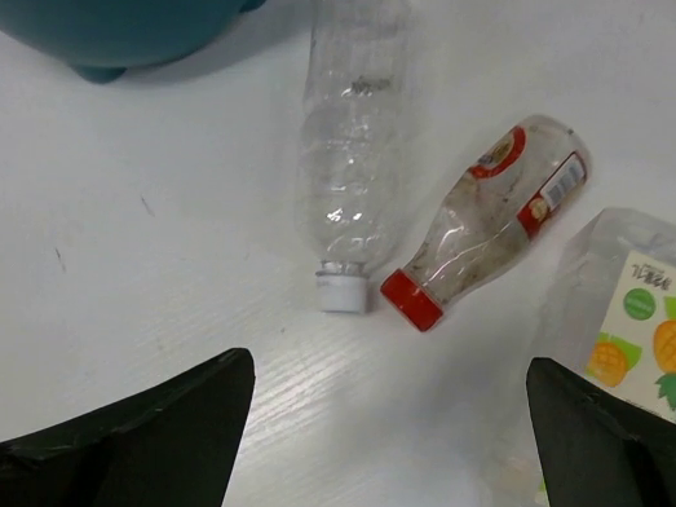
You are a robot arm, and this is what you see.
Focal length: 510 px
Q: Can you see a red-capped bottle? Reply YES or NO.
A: YES
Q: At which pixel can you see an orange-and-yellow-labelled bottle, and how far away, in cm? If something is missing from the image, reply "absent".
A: (635, 336), 25.5cm
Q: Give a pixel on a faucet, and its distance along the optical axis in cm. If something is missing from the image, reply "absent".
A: absent
